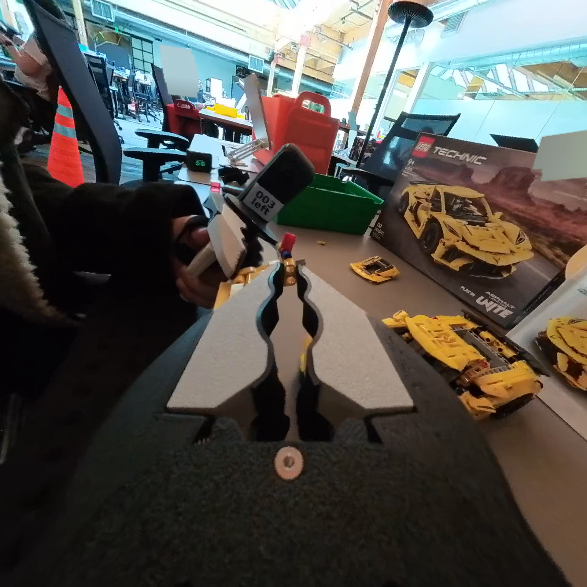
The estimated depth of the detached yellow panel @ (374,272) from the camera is 20in.
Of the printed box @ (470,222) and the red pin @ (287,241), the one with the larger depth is the printed box.
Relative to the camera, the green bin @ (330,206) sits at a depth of 24in.
